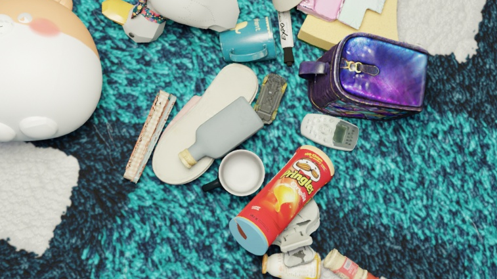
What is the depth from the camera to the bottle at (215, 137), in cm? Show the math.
Edge pixels: (181, 162), (254, 109)
Actual span across the line of sight ≈ 16.5 cm
Span in the image = √((254 − 181)² + (162 − 109)²) = 90 px
Focal length ≈ 600 px
Distance from the camera = focal length × actual span ÷ span in the image = 600 × 16.5 ÷ 90 = 110.0 cm
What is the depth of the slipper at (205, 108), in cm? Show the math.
Edge pixels: (243, 64), (164, 182)
Actual span across the line of sight ≈ 27.5 cm
Span in the image = √((243 − 164)² + (182 − 64)²) = 142 px
Distance from the camera = focal length × actual span ÷ span in the image = 600 × 27.5 ÷ 142 = 116.2 cm
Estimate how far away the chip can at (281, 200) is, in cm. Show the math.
Edge pixels: (325, 153), (240, 244)
Actual span across the line of sight ≈ 22.6 cm
Span in the image = √((325 − 240)² + (244 − 153)²) = 125 px
Distance from the camera = focal length × actual span ÷ span in the image = 600 × 22.6 ÷ 125 = 108.5 cm
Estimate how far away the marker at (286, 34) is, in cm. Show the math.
Edge pixels: (283, 11), (289, 66)
Actual span across the line of sight ≈ 11.1 cm
Span in the image = √((289 − 283)² + (66 − 11)²) = 55 px
Distance from the camera = focal length × actual span ÷ span in the image = 600 × 11.1 ÷ 55 = 121.1 cm
